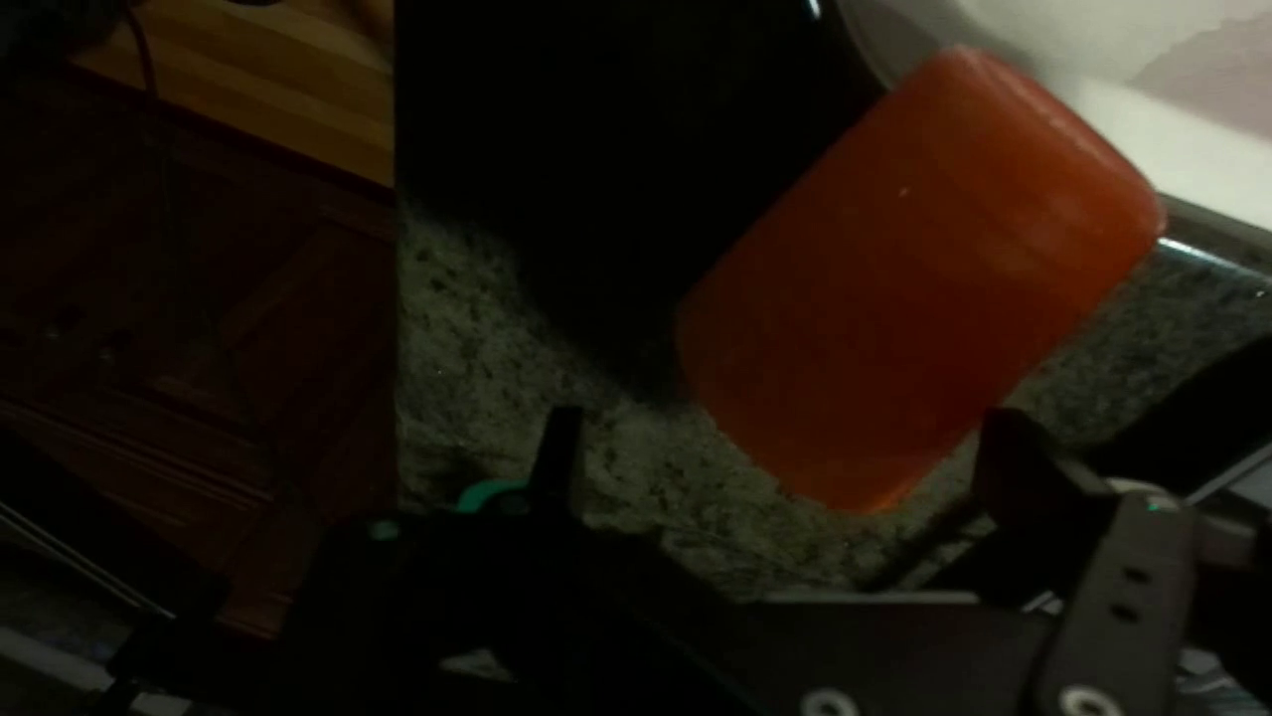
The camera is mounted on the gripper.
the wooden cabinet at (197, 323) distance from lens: 106.5 centimetres
